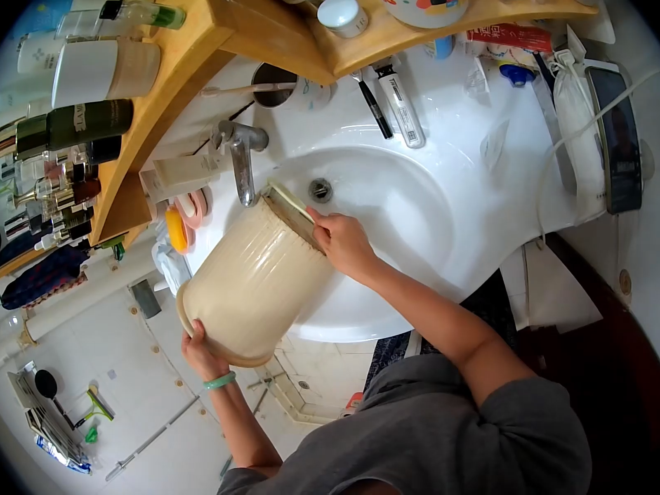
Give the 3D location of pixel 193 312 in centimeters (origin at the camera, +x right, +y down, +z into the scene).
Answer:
(-25.7, 12.2, 41.5)

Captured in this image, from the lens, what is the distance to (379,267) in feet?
1.200

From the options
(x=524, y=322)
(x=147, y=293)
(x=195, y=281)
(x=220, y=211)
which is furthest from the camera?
(x=147, y=293)

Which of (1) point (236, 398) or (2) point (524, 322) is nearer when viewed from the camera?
(1) point (236, 398)

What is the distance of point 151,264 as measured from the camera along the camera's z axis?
1.335 metres

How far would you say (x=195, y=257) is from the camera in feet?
2.253

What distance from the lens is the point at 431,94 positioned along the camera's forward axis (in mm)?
302

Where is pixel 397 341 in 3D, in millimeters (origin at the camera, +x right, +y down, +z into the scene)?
(166, 232, 581)

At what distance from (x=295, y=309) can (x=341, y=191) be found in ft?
0.908

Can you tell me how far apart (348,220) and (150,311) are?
5.345 feet

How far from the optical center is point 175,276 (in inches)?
27.02

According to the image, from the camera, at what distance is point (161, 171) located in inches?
13.51

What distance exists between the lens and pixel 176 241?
2.042 feet

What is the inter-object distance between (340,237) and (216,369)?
30.7cm

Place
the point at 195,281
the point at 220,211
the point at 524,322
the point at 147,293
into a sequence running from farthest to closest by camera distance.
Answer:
the point at 147,293, the point at 524,322, the point at 220,211, the point at 195,281

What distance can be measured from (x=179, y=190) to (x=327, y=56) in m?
0.406

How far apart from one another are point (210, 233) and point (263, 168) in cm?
28.3

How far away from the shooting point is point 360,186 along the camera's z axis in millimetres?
529

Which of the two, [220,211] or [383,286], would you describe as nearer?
[383,286]

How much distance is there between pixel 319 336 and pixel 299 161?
1.392 ft

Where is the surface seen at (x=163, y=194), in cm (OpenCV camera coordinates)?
(-31.3, -9.9, 39.2)

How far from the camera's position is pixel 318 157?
1.804 feet

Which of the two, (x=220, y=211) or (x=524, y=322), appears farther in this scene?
(x=524, y=322)
